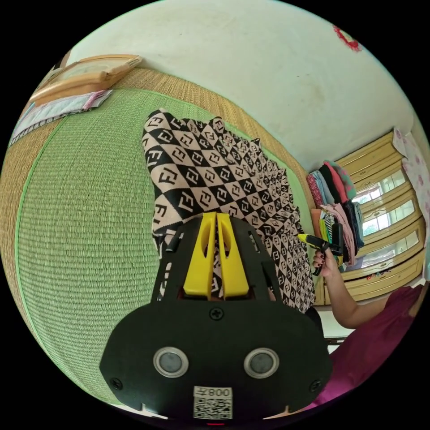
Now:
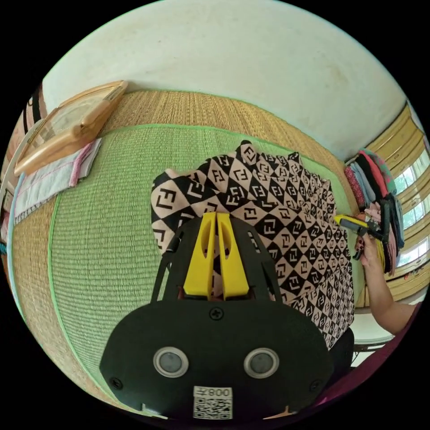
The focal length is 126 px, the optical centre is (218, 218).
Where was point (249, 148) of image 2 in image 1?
[219, 121]
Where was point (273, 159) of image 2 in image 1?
[238, 138]
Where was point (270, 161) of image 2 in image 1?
[234, 137]
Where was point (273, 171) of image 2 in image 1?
[235, 143]
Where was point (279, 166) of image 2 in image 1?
[240, 142]
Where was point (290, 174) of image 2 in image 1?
[249, 150]
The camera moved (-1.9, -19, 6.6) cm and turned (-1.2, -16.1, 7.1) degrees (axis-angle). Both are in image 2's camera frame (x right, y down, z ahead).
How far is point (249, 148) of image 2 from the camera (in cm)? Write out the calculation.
In image 1: (219, 121)
Lens distortion: too large to triangulate
Estimated depth ≈ 32.3 cm
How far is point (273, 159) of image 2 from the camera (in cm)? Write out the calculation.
In image 1: (238, 138)
Lens distortion: too large to triangulate
Estimated depth ≈ 40.0 cm
